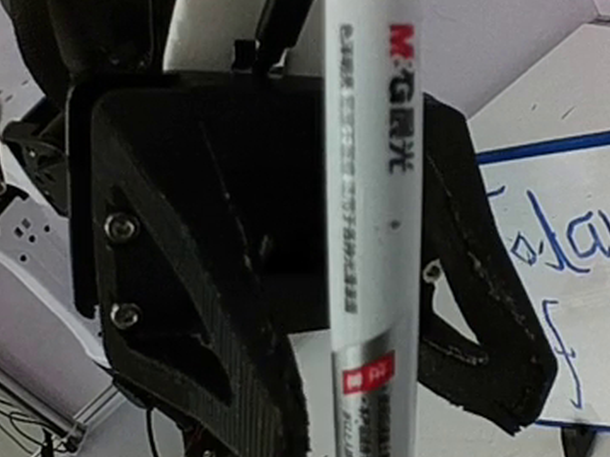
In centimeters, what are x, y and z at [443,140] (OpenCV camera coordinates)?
(3.2, -2.1, 13.4)

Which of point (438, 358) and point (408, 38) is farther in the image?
point (438, 358)

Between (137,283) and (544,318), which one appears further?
(544,318)

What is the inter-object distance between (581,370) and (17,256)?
446mm

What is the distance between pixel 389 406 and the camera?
0.231 feet

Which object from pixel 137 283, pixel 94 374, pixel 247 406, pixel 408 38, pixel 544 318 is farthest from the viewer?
pixel 94 374

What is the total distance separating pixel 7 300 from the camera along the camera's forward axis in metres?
0.76

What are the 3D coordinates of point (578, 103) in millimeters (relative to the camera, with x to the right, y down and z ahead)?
(340, -159, 669)

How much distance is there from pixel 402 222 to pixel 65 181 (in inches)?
8.77

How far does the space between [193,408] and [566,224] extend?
244 mm

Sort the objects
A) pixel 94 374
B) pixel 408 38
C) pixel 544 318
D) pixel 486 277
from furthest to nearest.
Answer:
pixel 94 374, pixel 544 318, pixel 486 277, pixel 408 38

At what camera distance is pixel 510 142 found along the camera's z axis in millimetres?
701

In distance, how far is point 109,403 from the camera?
0.84 metres

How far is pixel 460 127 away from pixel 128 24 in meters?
0.11

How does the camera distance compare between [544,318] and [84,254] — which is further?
[544,318]

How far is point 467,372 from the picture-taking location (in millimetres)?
115

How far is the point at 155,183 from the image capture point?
0.339 feet

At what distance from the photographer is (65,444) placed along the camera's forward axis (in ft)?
2.66

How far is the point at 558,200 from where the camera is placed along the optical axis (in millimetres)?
285

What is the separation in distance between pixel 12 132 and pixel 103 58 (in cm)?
12.3

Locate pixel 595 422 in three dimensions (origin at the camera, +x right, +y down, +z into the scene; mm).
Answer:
(193, 132, 347)

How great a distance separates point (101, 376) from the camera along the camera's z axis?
0.84m

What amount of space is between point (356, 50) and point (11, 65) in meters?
0.65
